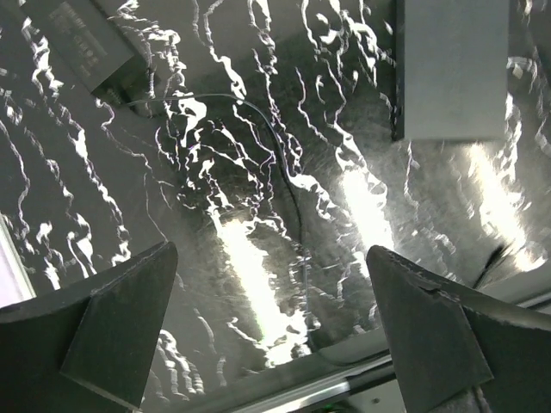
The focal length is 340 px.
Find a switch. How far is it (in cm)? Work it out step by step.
Pixel: (452, 70)
Edge pixels: (396, 69), (506, 71)
Size in pixels = √((506 - 396)² + (71 - 69)²) = 110 px
Actual size ≈ 10.4 cm
Depth = focal length · actual size / size in pixels = 340 · 10.4 / 110 = 32.1 cm
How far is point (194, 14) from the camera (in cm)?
34.8
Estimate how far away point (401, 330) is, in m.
0.11
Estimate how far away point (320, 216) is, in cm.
35.4
